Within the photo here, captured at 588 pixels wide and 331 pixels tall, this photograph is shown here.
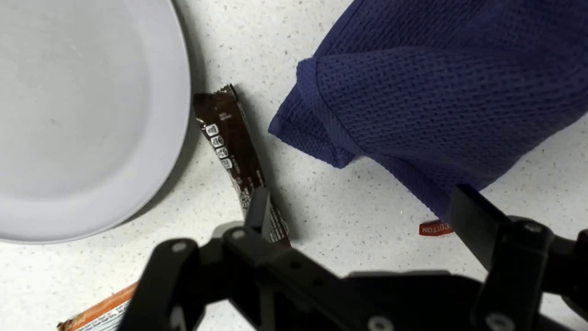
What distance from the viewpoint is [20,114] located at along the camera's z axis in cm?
24.8

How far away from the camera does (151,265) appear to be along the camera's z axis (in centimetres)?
9.7

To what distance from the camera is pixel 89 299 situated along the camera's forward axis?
0.304 m

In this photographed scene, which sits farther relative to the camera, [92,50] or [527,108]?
[92,50]

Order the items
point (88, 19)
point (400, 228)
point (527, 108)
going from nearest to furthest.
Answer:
1. point (527, 108)
2. point (88, 19)
3. point (400, 228)

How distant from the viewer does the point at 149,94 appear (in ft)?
0.805

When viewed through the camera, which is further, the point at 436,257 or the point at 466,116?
the point at 436,257

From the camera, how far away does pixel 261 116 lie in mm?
257

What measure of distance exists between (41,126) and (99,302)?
163 mm

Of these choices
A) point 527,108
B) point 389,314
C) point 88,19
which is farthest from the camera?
point 88,19

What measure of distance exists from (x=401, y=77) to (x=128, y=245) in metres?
0.257

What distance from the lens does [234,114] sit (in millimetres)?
234

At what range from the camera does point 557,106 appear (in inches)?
5.91

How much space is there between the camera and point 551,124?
0.159 meters

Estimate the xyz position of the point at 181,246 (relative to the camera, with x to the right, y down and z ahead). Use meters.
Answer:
(-0.037, 0.027, 0.106)

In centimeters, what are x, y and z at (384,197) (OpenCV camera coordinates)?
(7.3, 3.0, 28.0)

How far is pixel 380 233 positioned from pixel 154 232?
0.193m

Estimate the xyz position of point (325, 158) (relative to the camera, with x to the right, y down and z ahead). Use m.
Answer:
(0.022, -0.002, 0.257)

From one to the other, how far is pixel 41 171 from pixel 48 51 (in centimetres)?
9.2

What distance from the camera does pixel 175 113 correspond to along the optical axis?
9.49 inches

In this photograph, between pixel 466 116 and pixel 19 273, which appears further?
pixel 19 273

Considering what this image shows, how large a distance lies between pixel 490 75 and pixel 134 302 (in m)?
0.170

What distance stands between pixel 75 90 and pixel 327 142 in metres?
0.189
